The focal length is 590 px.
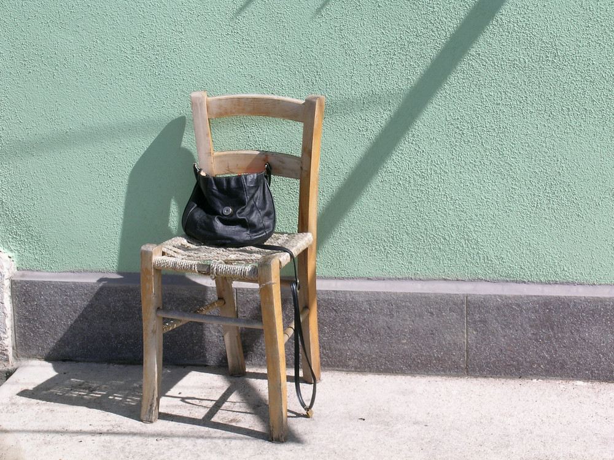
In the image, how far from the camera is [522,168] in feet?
7.66

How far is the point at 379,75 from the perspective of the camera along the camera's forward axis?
92.3 inches

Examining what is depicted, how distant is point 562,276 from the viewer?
239 cm

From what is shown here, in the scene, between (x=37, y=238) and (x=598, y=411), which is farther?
(x=37, y=238)

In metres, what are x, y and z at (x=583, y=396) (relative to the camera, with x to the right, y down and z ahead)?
(1.08, 0.65, 2.29)

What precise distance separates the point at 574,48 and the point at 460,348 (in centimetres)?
126

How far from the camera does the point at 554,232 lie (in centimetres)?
236

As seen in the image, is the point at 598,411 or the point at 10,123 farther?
the point at 10,123

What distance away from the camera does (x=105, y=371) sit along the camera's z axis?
260 cm

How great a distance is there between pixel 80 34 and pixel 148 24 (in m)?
0.30

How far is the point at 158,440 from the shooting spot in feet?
6.78

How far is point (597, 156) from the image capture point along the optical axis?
2.30 m

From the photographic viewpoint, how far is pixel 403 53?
2.32 metres

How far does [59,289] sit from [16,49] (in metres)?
1.06

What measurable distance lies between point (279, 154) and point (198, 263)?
0.57 meters

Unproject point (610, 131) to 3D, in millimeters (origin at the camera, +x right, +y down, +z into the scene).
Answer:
(1179, -383, 2277)

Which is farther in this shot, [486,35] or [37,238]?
[37,238]

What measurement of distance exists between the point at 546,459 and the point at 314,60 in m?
1.68

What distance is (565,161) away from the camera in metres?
2.31

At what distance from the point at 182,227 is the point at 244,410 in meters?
0.81

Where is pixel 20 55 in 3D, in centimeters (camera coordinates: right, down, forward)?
(-123, -75, 253)
